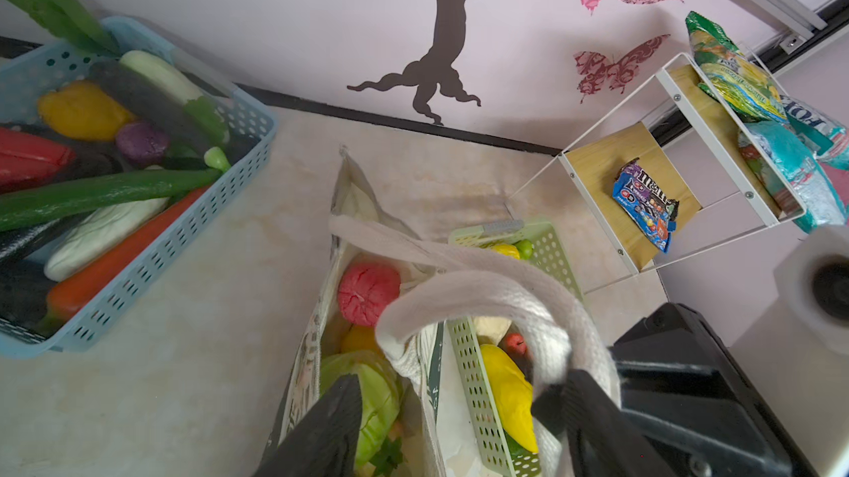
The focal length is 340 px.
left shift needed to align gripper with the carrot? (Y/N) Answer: Y
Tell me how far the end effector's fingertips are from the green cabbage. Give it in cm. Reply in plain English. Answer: It measures 18.3 cm.
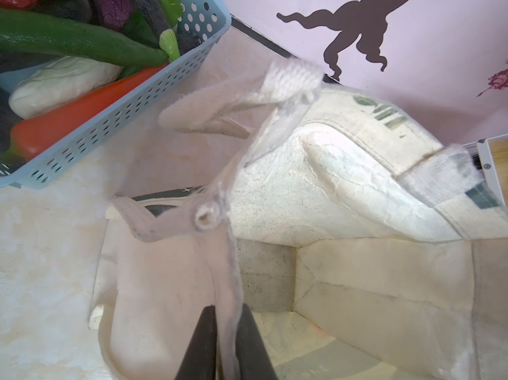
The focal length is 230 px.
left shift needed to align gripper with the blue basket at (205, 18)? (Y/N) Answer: Y
